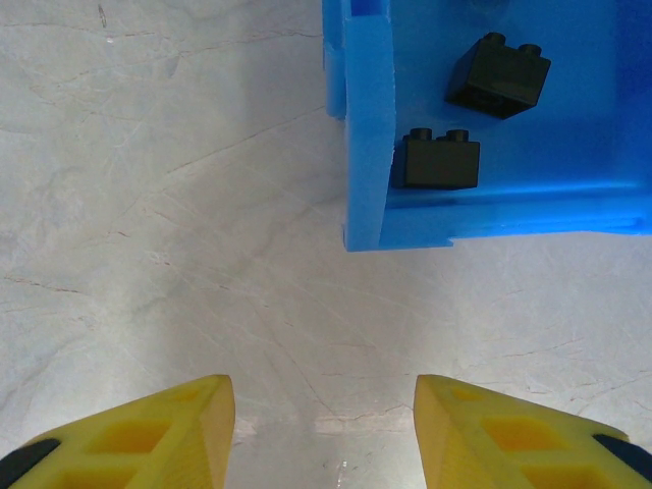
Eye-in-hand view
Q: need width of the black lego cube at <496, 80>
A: About 39 mm.
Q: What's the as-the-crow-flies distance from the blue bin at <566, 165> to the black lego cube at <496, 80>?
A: About 67 mm.
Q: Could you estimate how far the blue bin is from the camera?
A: About 199 mm.
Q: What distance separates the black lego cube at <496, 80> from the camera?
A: About 165 mm.
